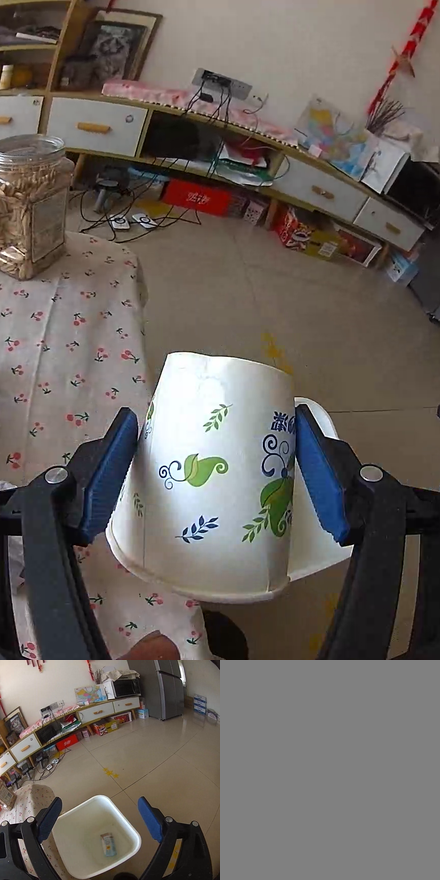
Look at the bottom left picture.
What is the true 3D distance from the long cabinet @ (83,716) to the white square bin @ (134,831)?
about 1221 mm
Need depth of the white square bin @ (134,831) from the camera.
about 232 mm
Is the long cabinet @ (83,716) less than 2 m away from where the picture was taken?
yes
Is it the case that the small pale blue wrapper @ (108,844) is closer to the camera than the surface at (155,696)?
yes
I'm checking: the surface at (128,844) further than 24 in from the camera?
no
